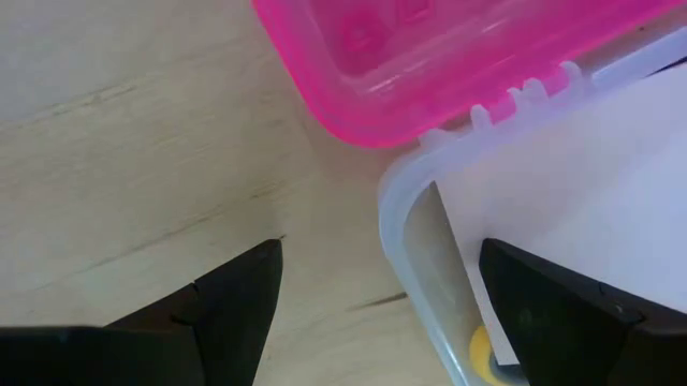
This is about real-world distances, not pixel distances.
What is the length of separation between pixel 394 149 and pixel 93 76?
0.298ft

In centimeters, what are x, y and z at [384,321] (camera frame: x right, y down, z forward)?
(1.5, 4.7, 13.2)

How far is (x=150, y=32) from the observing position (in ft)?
0.318

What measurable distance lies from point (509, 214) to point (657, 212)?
0.152ft

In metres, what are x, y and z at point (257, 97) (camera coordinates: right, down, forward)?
(-0.027, -0.030, 0.105)

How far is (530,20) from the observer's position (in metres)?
0.098

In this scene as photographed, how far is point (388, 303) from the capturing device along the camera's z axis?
0.427 ft

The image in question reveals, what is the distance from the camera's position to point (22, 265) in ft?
0.365

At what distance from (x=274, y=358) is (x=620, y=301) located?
0.112 meters

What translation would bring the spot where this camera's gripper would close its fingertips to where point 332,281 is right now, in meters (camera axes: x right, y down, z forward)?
(-0.015, 0.011, 0.015)

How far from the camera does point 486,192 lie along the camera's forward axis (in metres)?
0.105

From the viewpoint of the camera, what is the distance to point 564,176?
0.337 ft

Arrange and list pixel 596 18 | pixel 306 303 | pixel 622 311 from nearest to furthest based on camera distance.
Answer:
pixel 622 311 < pixel 596 18 < pixel 306 303

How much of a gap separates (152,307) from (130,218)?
59mm

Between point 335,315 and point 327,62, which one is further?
point 335,315

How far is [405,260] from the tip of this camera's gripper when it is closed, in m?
0.010

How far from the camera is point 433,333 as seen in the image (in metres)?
0.126

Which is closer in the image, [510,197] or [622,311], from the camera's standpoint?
[622,311]

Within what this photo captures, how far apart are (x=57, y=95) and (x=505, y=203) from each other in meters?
0.135

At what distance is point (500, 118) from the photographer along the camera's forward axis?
0.095m

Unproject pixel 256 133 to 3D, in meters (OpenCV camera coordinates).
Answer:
(-0.028, -0.020, 0.108)

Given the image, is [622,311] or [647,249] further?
[647,249]

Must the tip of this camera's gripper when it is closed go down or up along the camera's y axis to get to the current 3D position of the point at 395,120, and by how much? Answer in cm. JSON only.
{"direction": "up", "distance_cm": 4.1}

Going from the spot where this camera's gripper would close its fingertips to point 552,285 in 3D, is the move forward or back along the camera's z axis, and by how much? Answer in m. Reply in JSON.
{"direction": "back", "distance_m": 0.038}

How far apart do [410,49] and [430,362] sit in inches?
4.63

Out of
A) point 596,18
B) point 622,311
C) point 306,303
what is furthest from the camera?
point 306,303

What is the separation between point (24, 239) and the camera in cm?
10.9
